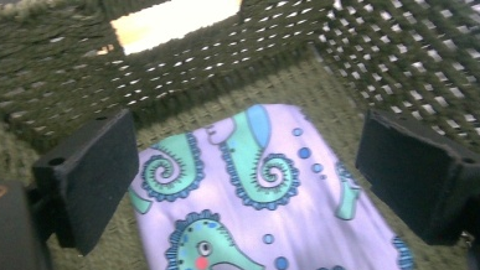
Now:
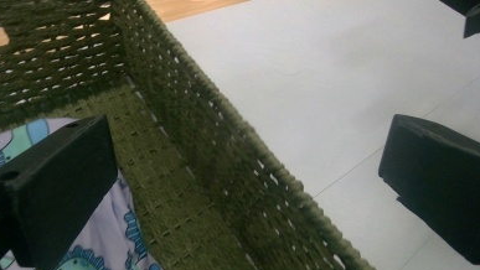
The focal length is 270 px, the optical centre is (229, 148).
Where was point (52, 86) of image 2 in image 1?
[243, 58]
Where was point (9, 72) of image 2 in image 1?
[217, 45]
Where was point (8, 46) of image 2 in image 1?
[236, 16]
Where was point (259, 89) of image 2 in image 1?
hidden
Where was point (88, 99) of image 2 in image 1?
[279, 75]
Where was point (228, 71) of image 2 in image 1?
hidden
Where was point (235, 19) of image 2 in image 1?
out of view
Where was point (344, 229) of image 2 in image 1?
out of view
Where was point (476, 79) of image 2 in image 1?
out of view
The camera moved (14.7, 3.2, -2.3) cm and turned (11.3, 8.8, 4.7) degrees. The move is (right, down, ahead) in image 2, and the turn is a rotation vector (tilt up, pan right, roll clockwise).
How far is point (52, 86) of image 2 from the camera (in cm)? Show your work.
Same point in image 1: (243, 58)
Lens distortion: small
Corrected for the turn = (243, 58) rotated by (-11.3, -8.8, -4.7) degrees = (197, 115)
Shift in x = 197 - 52 = 145 px
Pixels from centre = 197 - 229 = -32 px
Depth = (focal length * move right - pixels from centre * move ahead) / shift = (270 * 14.7 - (-32) * (-2.3)) / 145 = (3969 - 73.6) / 145 = 3895.4 / 145 = 26.9 cm
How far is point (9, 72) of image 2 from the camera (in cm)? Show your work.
Same point in image 1: (217, 45)
Lens distortion: small
Corrected for the turn = (217, 45) rotated by (-11.3, -8.8, -4.7) degrees = (170, 104)
Shift in x = 170 - 9 = 161 px
Pixels from centre = 170 - 229 = -59 px
Depth = (focal length * move right - pixels from centre * move ahead) / shift = (270 * 14.7 - (-59) * (-2.3)) / 161 = (3969 - 135.7) / 161 = 3833.3 / 161 = 23.8 cm
